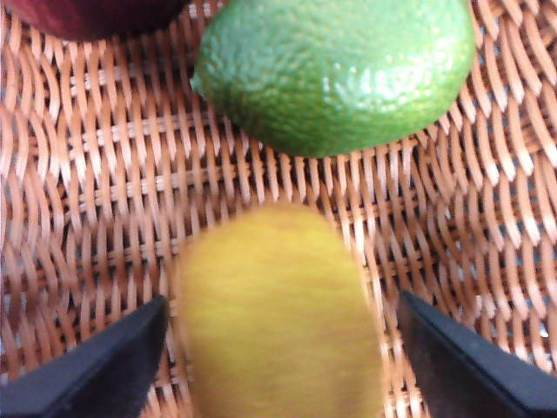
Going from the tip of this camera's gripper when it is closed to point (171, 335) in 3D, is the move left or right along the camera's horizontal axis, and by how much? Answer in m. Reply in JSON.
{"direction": "left", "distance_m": 0.041}

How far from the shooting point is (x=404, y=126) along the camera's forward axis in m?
0.114

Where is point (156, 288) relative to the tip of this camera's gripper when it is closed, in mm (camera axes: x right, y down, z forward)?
(-47, -2, 17)

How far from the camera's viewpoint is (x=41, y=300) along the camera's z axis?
13.5 centimetres

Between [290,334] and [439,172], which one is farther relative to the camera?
[439,172]

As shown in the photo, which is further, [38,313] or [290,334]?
[38,313]

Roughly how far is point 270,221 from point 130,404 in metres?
0.057

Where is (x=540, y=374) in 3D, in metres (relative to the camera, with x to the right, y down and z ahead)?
(0.049, 0.032, 0.076)

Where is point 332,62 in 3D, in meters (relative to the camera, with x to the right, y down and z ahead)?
(0.012, -0.038, 0.103)

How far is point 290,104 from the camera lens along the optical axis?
0.356 ft

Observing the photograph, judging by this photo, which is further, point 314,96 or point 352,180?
point 352,180

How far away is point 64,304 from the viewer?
136mm

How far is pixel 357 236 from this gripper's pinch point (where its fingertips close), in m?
0.041

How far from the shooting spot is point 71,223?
14.0 centimetres

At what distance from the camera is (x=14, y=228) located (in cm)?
13.3

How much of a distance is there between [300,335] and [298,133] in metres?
0.055

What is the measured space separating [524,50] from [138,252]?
0.142 m

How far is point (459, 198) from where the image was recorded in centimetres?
13.9

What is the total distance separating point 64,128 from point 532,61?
0.157m

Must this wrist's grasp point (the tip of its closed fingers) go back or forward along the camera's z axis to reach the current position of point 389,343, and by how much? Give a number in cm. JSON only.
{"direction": "forward", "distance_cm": 2.3}

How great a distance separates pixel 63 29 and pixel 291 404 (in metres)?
0.128

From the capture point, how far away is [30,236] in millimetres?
137

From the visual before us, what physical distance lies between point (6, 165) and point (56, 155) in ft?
0.050

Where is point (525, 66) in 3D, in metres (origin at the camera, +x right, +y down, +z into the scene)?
(0.074, -0.044, 0.122)

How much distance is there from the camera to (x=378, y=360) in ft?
0.325
